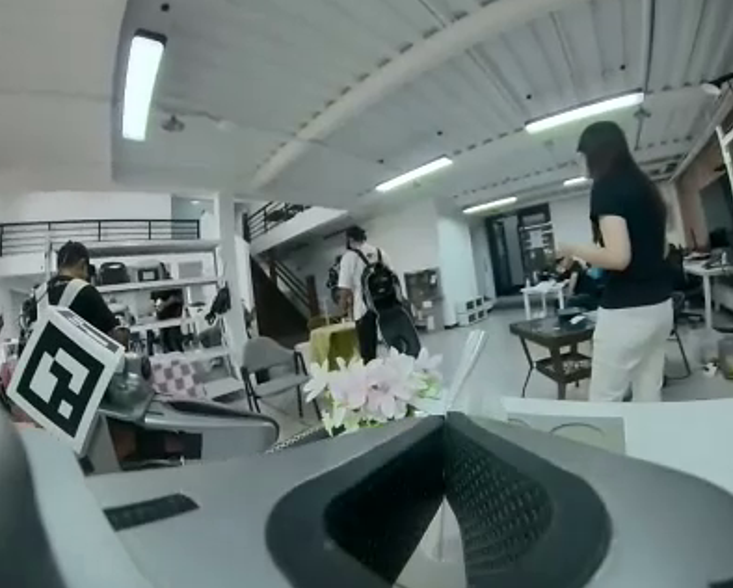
Prompt: Which is closest to the camera between the spot at pixel (551,157) and the spot at pixel (337,246)?
Response: the spot at pixel (551,157)

Prompt: Compare the depth of the spot at pixel (538,235) and the spot at pixel (469,58). Which is farther?
Response: the spot at pixel (538,235)

Prompt: Say whether the spot at pixel (413,142) sits closer to the lens than the spot at pixel (473,62) does.
Response: no

